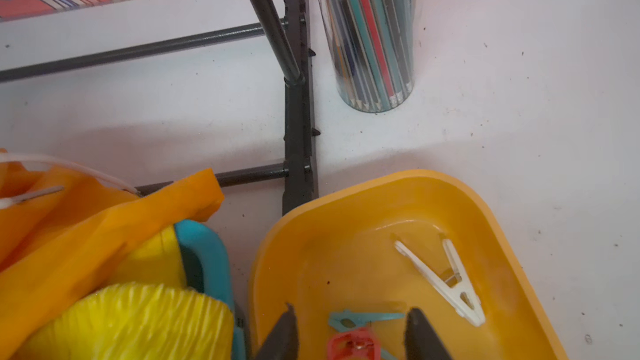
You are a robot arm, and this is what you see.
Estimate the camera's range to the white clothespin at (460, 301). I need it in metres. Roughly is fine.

0.22

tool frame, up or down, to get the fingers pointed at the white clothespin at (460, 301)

down

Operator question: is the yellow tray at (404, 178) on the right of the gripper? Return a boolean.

True

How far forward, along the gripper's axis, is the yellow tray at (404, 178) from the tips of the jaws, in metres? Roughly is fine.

0.12

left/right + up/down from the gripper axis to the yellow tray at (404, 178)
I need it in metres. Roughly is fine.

0.03 to the right, then 0.02 down

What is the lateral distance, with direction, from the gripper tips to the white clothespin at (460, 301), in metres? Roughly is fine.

0.08 to the right

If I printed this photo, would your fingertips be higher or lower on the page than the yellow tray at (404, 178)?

Lower

